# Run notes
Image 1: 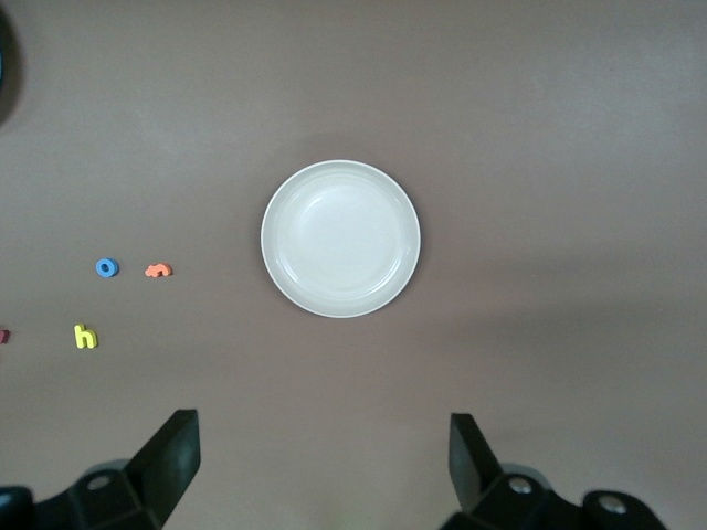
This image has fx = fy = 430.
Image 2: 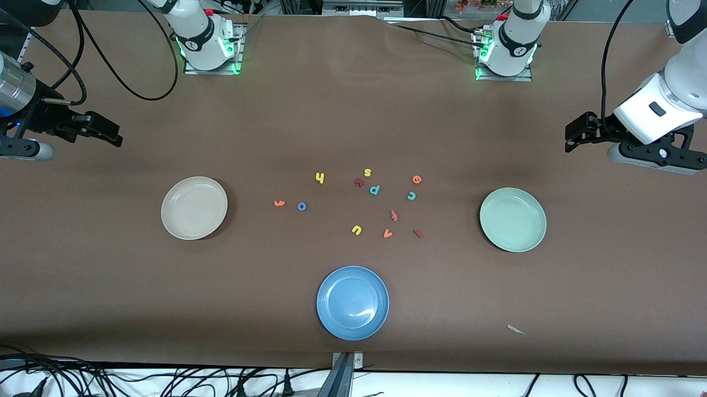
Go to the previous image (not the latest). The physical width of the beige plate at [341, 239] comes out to 20.1 cm.
